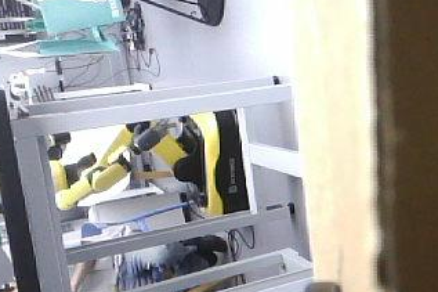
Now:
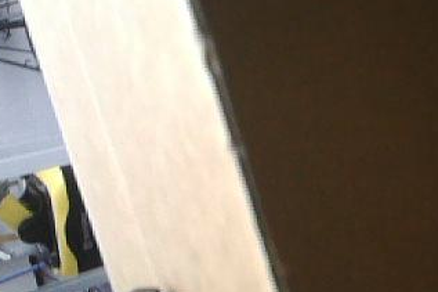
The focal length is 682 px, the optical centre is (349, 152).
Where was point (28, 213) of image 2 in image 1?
[183, 153]
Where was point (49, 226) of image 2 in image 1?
[200, 167]
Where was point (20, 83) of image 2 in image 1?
[185, 33]
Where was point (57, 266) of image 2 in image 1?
[204, 205]
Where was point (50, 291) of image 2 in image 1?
[196, 227]
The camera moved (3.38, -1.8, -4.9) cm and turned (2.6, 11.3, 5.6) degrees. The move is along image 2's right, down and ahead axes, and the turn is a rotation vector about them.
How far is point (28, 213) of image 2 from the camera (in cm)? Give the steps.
Match in image 1: (183, 153)
Lens distortion: small
Corrected for the turn = (183, 153) rotated by (-2.6, -11.3, -5.6) degrees = (34, 210)
Shift in x = 34 - 28 = 6 px, too small to triangulate
Estimated depth ≈ 335.2 cm
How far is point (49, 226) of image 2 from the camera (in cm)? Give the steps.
Match in image 1: (200, 167)
Lens distortion: small
Corrected for the turn = (200, 167) rotated by (-2.6, -11.3, -5.6) degrees = (54, 222)
Shift in x = 54 - 49 = 5 px, too small to triangulate
Estimated depth ≈ 338.4 cm
